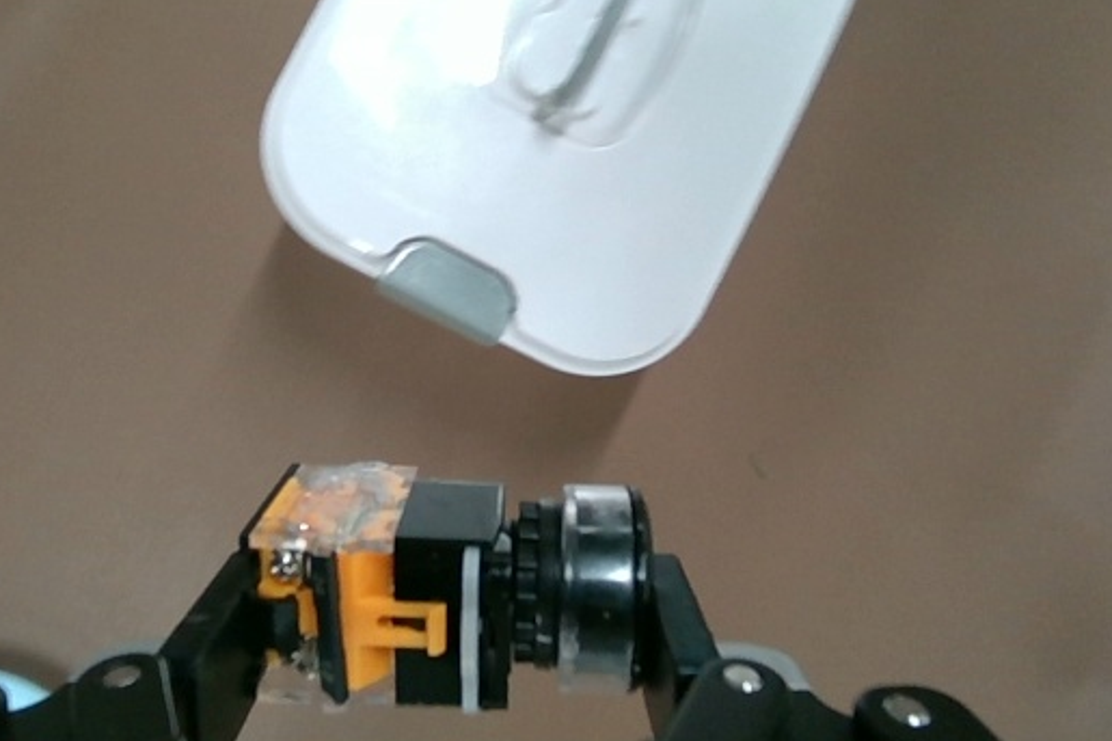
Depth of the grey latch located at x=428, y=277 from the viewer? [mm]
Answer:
400 mm
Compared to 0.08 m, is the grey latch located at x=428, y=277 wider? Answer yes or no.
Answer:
No
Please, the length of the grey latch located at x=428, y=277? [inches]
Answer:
2.5 in
